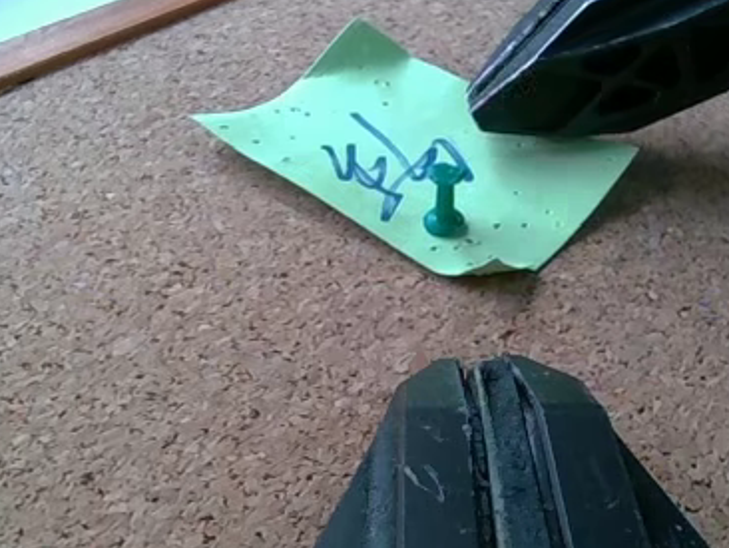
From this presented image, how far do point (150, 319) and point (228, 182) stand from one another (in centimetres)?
4.0

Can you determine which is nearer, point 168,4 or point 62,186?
point 62,186

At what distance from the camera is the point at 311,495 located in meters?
0.10

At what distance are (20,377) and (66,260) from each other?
2.8cm

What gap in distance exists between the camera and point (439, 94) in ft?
0.60

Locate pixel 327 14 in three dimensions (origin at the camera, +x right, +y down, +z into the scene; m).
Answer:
(-0.010, -0.071, 0.221)

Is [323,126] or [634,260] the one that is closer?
[634,260]

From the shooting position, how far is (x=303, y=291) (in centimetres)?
13.6

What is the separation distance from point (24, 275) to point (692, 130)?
14.0 cm

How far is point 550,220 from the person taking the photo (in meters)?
0.15

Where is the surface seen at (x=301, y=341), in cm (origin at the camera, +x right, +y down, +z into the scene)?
(-1.0, 1.1, 12.6)

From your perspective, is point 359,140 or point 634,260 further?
point 359,140

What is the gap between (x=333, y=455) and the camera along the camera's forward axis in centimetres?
10.9

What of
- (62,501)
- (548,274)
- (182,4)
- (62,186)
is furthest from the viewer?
(182,4)

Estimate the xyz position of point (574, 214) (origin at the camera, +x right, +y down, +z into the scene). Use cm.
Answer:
(4.0, -1.1, 14.9)

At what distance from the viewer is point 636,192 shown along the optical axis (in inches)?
6.11

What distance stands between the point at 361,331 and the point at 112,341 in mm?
40

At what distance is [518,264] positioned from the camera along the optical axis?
139 millimetres

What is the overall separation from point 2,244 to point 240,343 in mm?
53

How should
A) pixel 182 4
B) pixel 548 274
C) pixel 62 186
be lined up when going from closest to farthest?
pixel 548 274
pixel 62 186
pixel 182 4

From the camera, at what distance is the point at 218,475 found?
107mm

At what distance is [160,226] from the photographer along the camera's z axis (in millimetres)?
150
